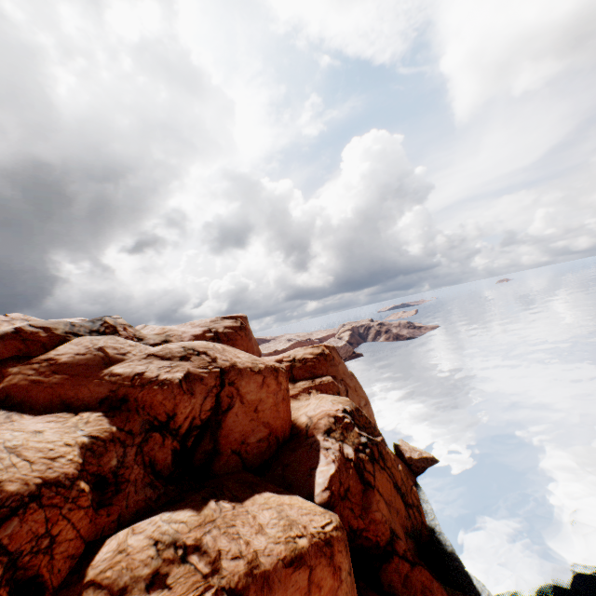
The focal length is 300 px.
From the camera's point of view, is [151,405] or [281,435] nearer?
[151,405]

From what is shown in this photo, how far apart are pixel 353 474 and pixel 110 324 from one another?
87.8 feet

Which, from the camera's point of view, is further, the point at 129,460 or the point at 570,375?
the point at 570,375

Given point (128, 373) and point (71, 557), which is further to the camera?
point (128, 373)

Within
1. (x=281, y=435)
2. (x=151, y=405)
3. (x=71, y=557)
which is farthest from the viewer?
(x=281, y=435)

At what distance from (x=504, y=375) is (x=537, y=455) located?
3387 cm

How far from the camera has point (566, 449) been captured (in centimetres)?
4031

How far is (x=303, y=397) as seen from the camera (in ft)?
144

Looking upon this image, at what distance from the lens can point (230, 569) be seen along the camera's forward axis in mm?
14867

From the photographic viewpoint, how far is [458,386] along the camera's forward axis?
230 feet

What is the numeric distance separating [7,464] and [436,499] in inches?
1663

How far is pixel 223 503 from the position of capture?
18.6m

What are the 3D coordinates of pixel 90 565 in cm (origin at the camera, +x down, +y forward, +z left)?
(1280, 1425, 991)

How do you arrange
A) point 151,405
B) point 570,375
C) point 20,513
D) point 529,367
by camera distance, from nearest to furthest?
1. point 20,513
2. point 151,405
3. point 570,375
4. point 529,367

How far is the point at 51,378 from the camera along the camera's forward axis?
22.0 metres

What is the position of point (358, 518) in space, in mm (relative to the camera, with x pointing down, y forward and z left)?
(17102, 23141, -4664)

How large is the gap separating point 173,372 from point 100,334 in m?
9.44

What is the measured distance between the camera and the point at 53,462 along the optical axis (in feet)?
50.4

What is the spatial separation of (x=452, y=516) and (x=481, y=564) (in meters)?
6.25

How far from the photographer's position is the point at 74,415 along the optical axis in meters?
20.2

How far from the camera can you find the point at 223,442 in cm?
2616

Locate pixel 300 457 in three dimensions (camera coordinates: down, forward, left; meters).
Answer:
(14.51, 27.08, -0.21)

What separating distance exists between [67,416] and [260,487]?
14.0 meters
